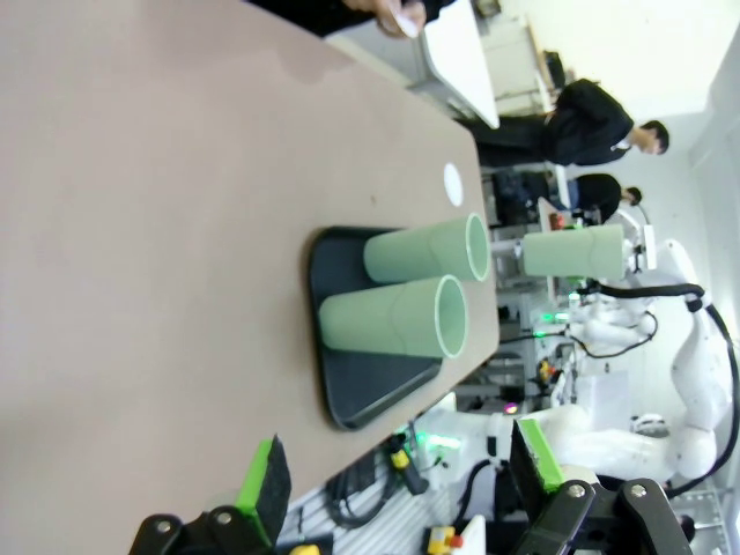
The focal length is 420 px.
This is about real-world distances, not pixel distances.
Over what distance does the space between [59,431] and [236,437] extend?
0.201 meters

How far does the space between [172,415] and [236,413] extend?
0.086 m

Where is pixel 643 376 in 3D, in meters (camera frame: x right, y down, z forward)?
(3.049, 0.980, 3.763)

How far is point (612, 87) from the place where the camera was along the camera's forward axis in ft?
11.514

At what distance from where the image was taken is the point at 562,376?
7.972 ft

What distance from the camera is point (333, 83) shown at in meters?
0.664

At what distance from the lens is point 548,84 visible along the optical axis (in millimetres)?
3776

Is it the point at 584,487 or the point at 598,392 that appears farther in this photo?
the point at 598,392

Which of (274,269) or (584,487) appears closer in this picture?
(584,487)

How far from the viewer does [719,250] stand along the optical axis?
3.441 metres

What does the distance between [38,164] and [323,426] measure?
0.462 metres

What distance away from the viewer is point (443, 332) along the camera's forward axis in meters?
0.460

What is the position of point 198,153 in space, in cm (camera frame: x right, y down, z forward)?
(-17.5, -14.2, 40.9)

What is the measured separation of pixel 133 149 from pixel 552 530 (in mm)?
401

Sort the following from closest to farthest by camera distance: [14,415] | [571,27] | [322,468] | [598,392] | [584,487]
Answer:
[584,487] → [14,415] → [322,468] → [598,392] → [571,27]

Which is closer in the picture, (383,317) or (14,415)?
(14,415)

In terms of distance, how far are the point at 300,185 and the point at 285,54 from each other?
211 mm

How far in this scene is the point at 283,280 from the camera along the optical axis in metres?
0.518

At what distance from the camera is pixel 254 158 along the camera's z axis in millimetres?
496

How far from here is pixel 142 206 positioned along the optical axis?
34.0 cm

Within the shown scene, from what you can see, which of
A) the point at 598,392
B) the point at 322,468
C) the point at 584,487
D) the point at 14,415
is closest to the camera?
the point at 584,487

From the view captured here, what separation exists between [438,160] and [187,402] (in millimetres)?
751

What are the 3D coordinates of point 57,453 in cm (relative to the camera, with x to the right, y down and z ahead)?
(-22.5, 12.4, 23.2)
